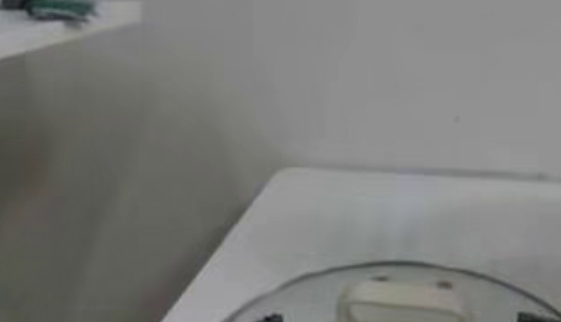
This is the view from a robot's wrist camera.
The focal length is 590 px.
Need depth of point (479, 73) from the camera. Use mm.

Roughly 646mm

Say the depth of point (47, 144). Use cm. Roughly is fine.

Roughly 85cm

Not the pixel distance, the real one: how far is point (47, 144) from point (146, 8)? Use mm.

Roughly 251mm

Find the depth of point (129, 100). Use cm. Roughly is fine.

Roughly 79cm

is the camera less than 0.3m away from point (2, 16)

No

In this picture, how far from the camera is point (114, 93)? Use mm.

Roughly 794mm

